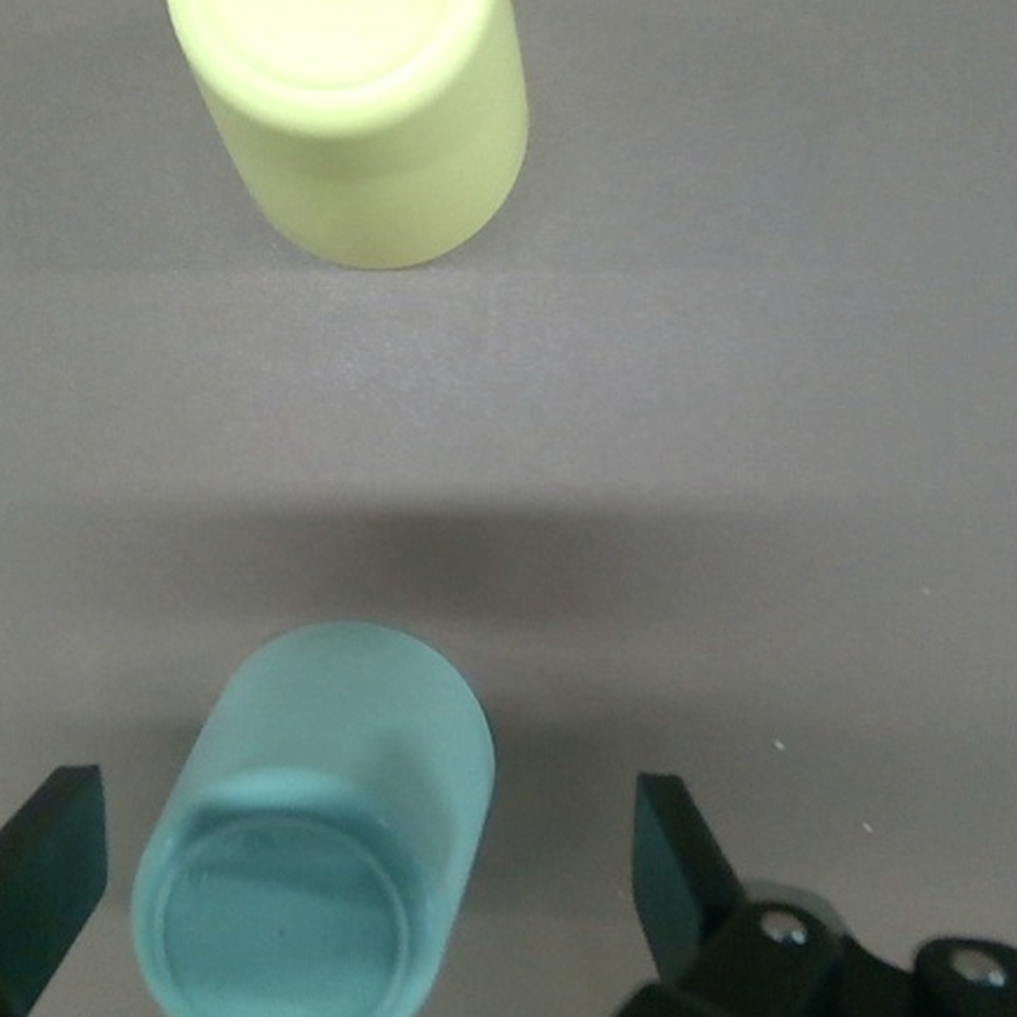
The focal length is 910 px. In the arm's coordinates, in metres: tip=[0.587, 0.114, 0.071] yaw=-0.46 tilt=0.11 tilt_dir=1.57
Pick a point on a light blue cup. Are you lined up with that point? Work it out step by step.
Light blue cup: at (316, 838)
Going straight down, the gripper lands at: (378, 796)
Error right in the picture ≈ -0.009 m
Error up in the picture ≈ -0.001 m
Picture right, in the arm's axes = (cos(yaw), sin(yaw)) = (cos(-0.46), sin(-0.46)) = (0.896, -0.444)
Picture up, in the arm's axes = (-sin(yaw), cos(yaw)) = (0.444, 0.896)
Move = error right × picture right + error up × picture up = -0.009 × (0.896, -0.444) + (-0.001) × (0.444, 0.896) = (-0.009, 0.003) m
New position = tip + move = (0.587, 0.114) + (-0.009, 0.003) = (0.578, 0.117) m
Length of the move = √((-0.009)² + 0.003²) = 0.009 m
Lined up (within 0.02 m)? 0.009 < 0.02, so yes
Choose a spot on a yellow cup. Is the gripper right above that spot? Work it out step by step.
Yellow cup: at (346, 31)
Going straight down, the gripper lands at: (378, 796)
Error right in the picture ≈ -0.001 m
Error up in the picture ≈ 0.133 m
Picture right, in the arm's axes = (cos(yaw), sin(yaw)) = (cos(-0.46), sin(-0.46)) = (0.896, -0.444)
Picture up, in the arm's axes = (-sin(yaw), cos(yaw)) = (0.444, 0.896)
Move = error right × picture right + error up × picture up = -0.001 × (0.896, -0.444) + 0.133 × (0.444, 0.896) = (0.058, 0.120) m
New position = tip + move = (0.587, 0.114) + (0.058, 0.120) = (0.645, 0.234) m
Length of the move = √(0.058² + 0.120²) = 0.133 m
Lined up (within 0.02 m)? 0.133 ≥ 0.02, so no
